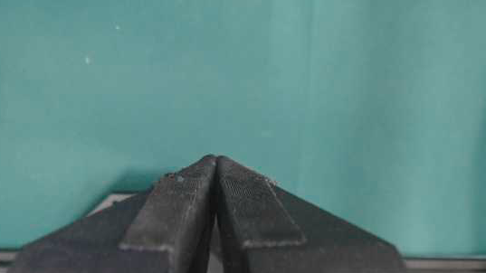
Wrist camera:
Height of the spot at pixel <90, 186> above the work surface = 0 cm.
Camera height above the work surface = 40 cm.
